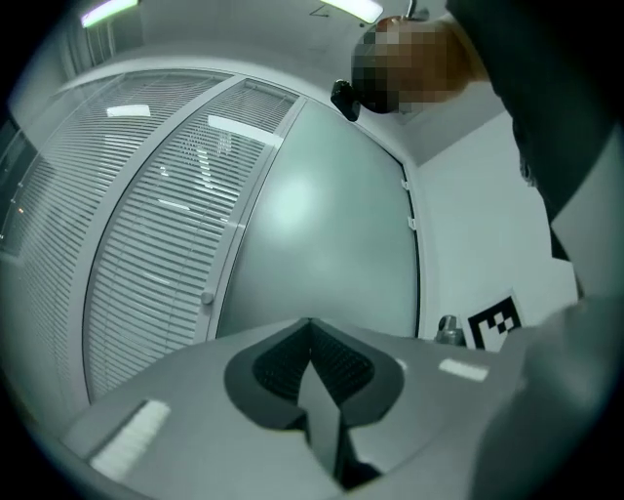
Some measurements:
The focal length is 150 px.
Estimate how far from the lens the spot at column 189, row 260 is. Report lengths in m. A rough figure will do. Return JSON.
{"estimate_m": 0.31}

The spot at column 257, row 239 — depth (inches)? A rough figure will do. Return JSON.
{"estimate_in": 16}

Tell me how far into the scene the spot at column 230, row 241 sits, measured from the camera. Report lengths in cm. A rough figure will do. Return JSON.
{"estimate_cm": 36}

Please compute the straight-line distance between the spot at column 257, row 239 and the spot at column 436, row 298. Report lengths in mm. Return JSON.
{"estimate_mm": 929}

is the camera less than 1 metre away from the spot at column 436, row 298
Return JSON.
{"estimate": true}

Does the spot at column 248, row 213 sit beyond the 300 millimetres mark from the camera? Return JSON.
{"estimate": true}

